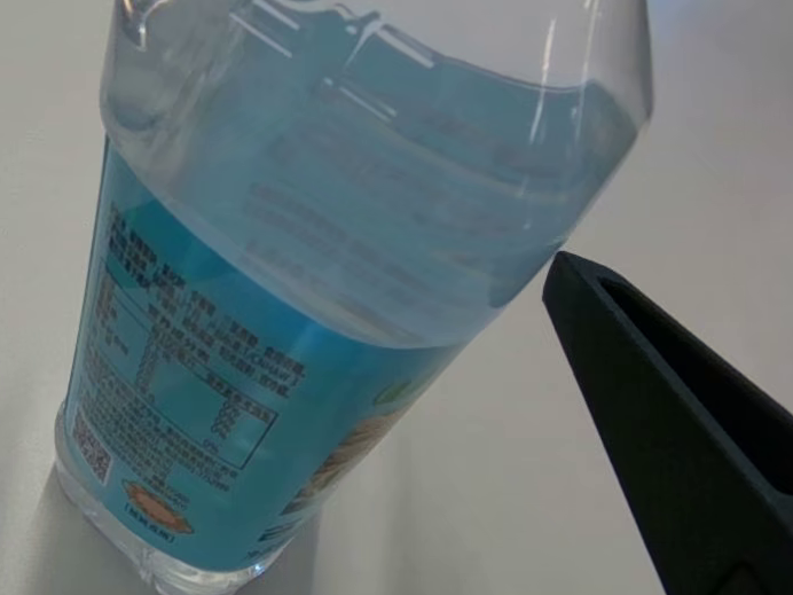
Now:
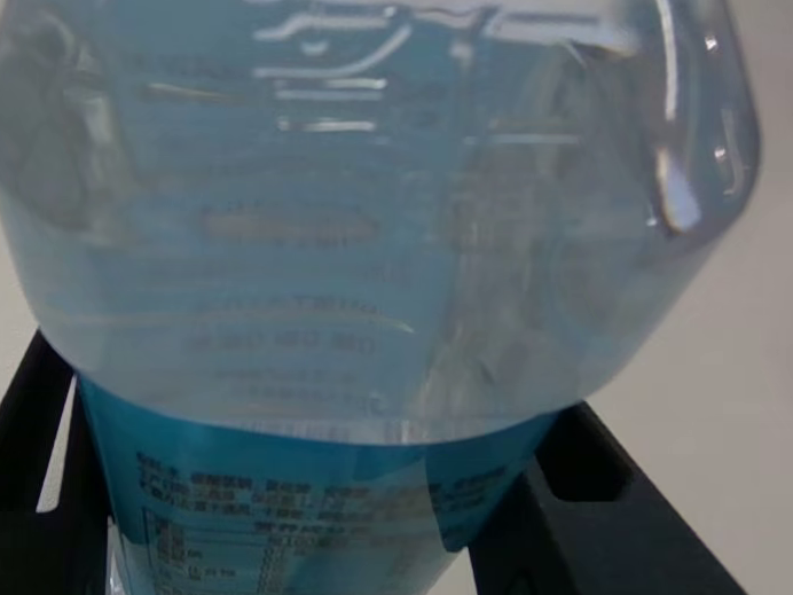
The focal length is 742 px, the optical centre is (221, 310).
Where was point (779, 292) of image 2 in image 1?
[753, 243]
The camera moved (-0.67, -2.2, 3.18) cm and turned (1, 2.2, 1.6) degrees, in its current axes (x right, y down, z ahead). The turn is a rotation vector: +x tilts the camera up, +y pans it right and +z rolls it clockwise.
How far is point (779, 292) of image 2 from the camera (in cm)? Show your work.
Match in image 1: (753, 243)
Lens distortion: too large to triangulate
Depth by eye ≈ 28.4 cm
